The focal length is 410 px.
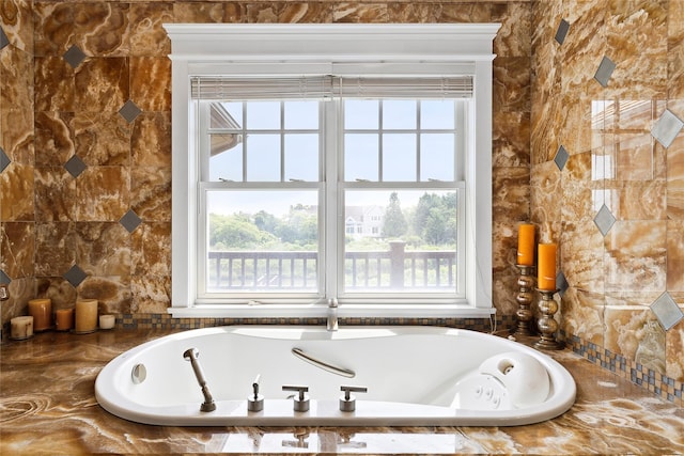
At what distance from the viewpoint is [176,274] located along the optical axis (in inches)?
86.7

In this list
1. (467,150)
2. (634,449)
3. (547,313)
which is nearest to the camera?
(634,449)

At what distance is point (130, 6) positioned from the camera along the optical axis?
86.0 inches

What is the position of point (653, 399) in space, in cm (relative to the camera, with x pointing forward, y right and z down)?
(136, 103, 57)

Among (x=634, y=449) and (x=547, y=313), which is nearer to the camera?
(x=634, y=449)

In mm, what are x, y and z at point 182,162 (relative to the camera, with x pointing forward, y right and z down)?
(2191, -847, -346)

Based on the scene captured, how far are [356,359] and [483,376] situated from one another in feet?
1.95

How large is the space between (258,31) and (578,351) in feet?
7.18

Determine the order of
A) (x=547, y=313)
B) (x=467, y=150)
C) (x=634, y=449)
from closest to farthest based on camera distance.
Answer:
(x=634, y=449), (x=547, y=313), (x=467, y=150)

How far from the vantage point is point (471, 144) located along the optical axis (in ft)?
7.34

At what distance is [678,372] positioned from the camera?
133 centimetres

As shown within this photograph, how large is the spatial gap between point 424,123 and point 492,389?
141 centimetres

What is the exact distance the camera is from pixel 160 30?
2.19m

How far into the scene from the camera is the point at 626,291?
1542 mm

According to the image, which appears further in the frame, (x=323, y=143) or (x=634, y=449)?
(x=323, y=143)

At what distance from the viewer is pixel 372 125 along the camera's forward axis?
2.33 m

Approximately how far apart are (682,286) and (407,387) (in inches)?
47.4

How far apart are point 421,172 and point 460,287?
2.25ft

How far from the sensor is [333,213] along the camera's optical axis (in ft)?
7.42

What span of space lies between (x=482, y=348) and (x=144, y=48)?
231 cm

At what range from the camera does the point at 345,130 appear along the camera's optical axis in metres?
2.32

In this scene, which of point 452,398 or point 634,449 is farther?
point 452,398

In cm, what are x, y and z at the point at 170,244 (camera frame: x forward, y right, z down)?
(221, -92, 9)
